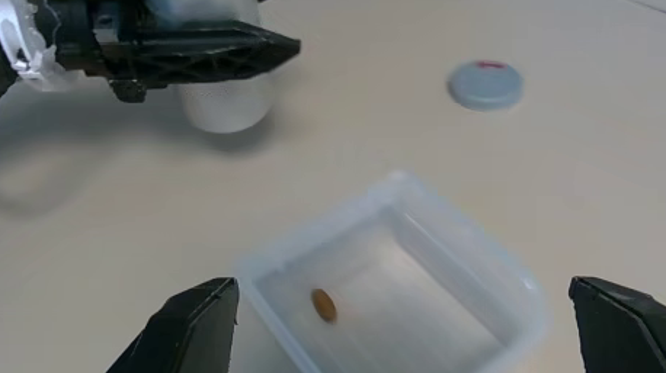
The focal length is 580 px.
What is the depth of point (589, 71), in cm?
40.4
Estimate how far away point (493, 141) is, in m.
0.363
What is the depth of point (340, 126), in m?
0.387
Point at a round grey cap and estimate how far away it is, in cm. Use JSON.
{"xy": [484, 87], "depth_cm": 39.1}
